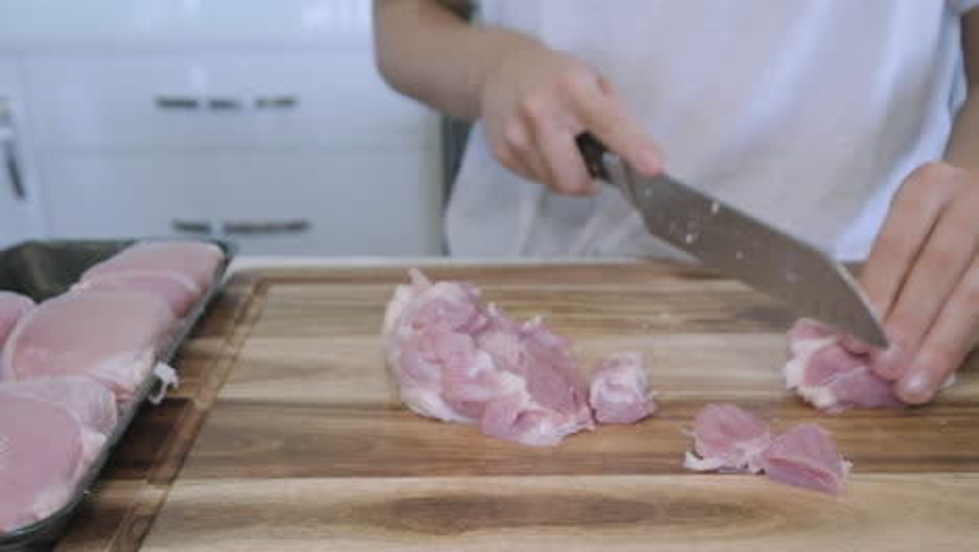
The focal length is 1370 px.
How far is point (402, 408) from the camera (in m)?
0.783
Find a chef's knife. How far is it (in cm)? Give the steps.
Pixel: (741, 245)
Edge pixels: (578, 145), (885, 335)
Size in the image = √((885 - 578)² + (335 - 145)²) = 361 px
Actual size ≈ 20.7 cm
Distance from the camera = focal length · actual size / size in the image = 1370 · 20.7 / 361 = 78.6 cm
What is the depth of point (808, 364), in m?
0.780
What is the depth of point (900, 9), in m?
0.905
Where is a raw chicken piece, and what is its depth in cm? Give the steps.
Pixel: (482, 364)
Edge pixels: (385, 312), (593, 427)
Size in the image = √((593 - 385)² + (427 - 312)²) = 238 px
Actual size ≈ 13.5 cm
Distance from the camera = focal length · actual size / size in the image = 1370 · 13.5 / 238 = 77.7 cm
